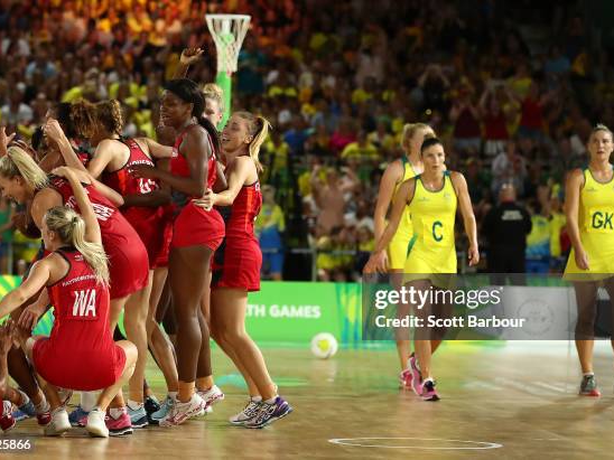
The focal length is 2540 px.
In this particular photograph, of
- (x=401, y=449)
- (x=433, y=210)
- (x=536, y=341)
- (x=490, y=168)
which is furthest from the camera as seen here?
(x=490, y=168)

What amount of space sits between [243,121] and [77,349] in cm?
311

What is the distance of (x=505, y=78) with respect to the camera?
43978mm

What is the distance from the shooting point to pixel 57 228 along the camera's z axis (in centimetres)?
1445

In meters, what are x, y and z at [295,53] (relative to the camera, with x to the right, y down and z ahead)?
(-0.21, -3.12, 44.75)

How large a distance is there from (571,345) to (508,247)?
3909 mm

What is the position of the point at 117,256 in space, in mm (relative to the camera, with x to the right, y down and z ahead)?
(-1160, 164, 15505)

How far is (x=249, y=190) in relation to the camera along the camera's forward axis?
16.9 meters

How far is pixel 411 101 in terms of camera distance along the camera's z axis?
42317 millimetres

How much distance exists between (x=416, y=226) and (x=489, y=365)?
5.34 m

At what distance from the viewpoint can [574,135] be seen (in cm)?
4086

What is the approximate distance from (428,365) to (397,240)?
261 centimetres

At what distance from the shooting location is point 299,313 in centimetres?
3266

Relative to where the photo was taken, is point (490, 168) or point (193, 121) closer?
point (193, 121)

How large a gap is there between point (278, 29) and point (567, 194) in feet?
80.4

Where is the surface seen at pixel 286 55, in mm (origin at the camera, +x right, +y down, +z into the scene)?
(-363, -3062, 44468)

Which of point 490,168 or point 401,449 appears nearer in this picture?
point 401,449

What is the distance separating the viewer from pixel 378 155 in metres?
37.6

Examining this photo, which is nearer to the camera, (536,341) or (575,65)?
(536,341)

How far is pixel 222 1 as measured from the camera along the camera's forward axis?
1853 inches

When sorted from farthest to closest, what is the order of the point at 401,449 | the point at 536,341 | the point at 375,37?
the point at 375,37 > the point at 536,341 > the point at 401,449

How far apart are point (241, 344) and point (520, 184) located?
21.0 meters

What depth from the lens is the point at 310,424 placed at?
1673 centimetres
